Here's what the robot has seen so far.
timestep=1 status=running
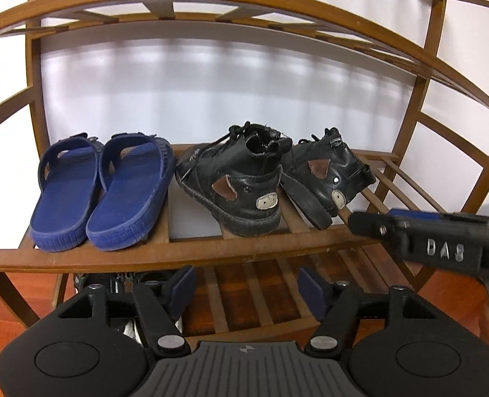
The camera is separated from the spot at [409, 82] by 0.366 m.
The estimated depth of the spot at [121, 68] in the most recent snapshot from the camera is 0.267 m.
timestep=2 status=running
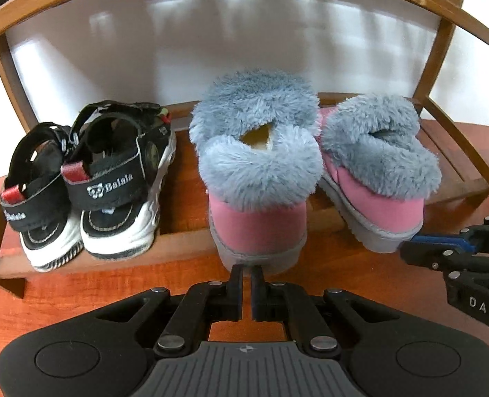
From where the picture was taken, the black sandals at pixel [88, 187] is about 0.143 m away.
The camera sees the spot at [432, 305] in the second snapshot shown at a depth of 0.211 m.
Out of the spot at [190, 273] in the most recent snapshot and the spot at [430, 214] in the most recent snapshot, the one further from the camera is the spot at [430, 214] in the most recent snapshot.
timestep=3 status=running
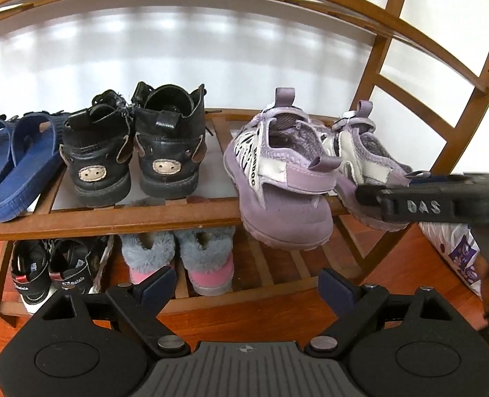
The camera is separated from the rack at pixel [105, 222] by 0.196 m.
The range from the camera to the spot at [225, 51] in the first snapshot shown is 0.291 m.
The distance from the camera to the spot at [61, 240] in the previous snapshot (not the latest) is 0.171 m.
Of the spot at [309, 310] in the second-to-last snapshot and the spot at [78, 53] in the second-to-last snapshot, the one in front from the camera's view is the spot at [309, 310] in the second-to-last snapshot.
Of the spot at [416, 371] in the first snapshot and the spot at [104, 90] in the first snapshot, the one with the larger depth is the spot at [104, 90] in the first snapshot.
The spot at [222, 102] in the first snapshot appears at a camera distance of 0.331 m.
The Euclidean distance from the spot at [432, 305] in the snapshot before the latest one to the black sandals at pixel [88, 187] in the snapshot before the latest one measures 0.341 m.
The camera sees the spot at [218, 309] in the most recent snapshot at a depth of 0.401 m.
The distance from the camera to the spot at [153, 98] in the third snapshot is 0.210 m.
